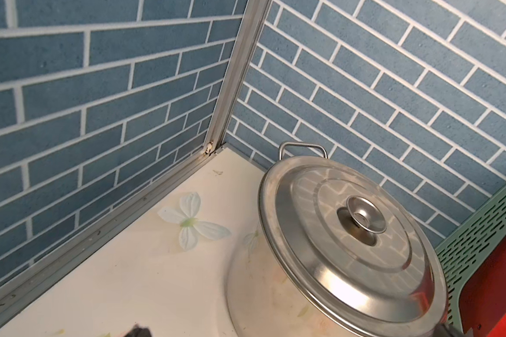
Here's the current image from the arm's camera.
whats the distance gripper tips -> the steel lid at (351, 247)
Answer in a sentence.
It measures 23.0cm.
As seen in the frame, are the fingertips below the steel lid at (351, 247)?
Yes.
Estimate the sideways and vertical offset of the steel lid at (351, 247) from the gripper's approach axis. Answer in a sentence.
You'd move 6.4cm to the right and 12.7cm down.
